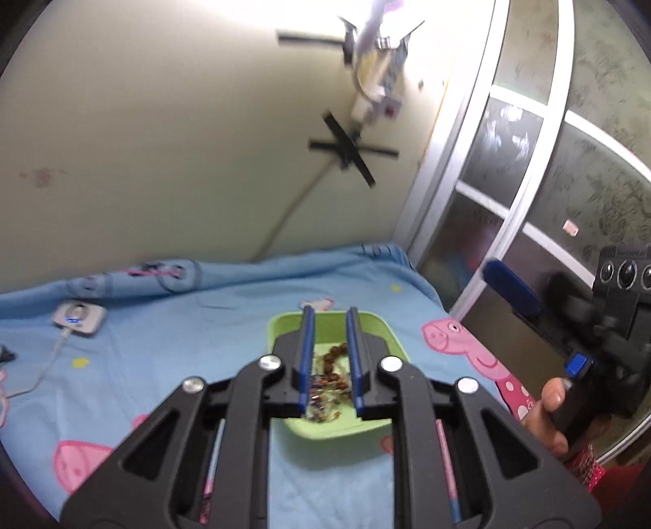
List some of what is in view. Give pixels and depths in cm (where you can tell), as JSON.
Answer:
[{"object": "brown bead bracelet", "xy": [333, 358]}, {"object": "green tray", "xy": [280, 326]}, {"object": "blue cartoon-pig bedsheet", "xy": [162, 350], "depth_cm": 26.1}]

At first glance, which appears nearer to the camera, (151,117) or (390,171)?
(151,117)

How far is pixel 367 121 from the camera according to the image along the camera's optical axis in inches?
14.59

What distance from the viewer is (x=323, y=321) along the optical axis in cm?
34.4

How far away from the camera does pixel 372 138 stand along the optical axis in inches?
17.41

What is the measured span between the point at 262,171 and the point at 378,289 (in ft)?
1.07

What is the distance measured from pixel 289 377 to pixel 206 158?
0.32 metres

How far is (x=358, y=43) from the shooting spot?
9.34 inches

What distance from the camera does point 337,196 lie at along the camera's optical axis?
481mm

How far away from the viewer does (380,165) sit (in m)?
0.50

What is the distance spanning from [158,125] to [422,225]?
2.091ft

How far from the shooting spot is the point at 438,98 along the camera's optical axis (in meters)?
0.47

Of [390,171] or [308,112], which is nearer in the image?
[308,112]

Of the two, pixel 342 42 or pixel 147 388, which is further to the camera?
pixel 342 42

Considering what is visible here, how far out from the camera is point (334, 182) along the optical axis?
0.46m

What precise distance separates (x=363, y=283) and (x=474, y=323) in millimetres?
313

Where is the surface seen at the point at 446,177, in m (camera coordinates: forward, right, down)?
(0.568, 0.302, -0.207)

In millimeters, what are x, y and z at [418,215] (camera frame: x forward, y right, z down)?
(630, 237, -112)
